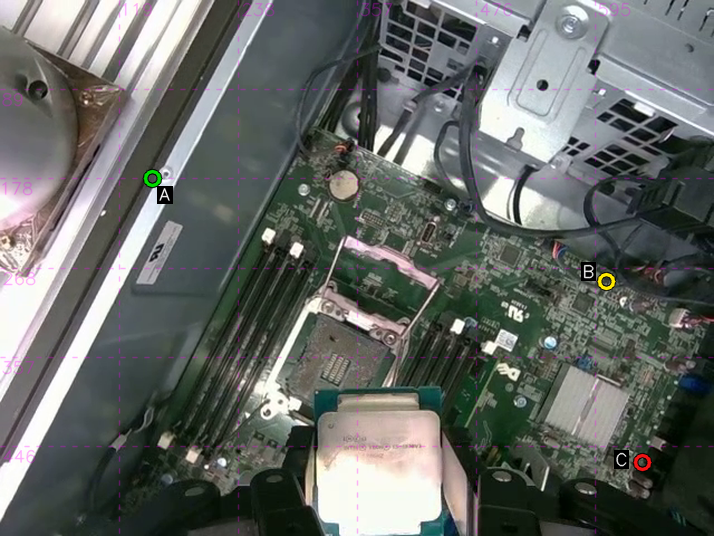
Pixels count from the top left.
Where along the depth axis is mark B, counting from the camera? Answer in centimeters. Roughly 30.0 centimetres
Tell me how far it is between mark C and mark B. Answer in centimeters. Roughly 12.2 centimetres
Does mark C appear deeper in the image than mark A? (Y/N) Y
